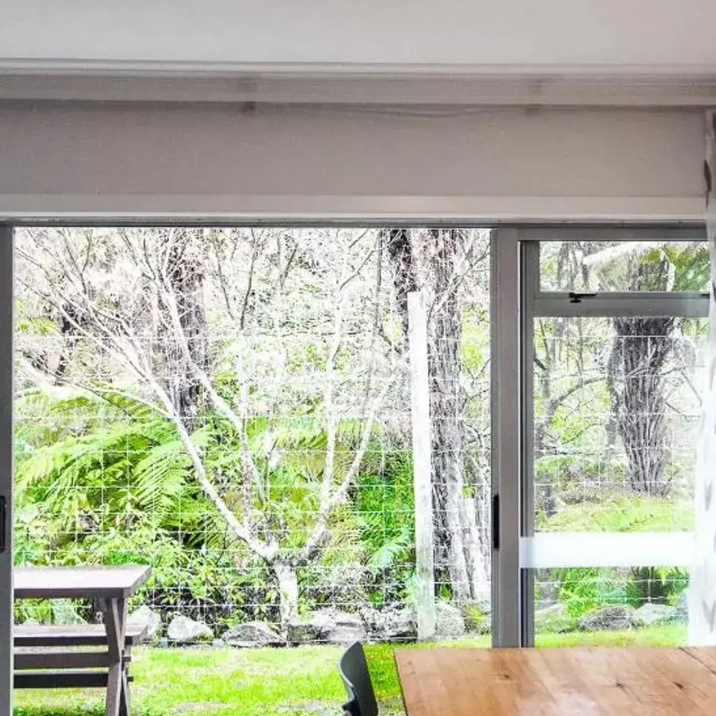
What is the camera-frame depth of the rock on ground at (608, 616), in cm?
408.2
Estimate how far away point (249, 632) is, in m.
6.094
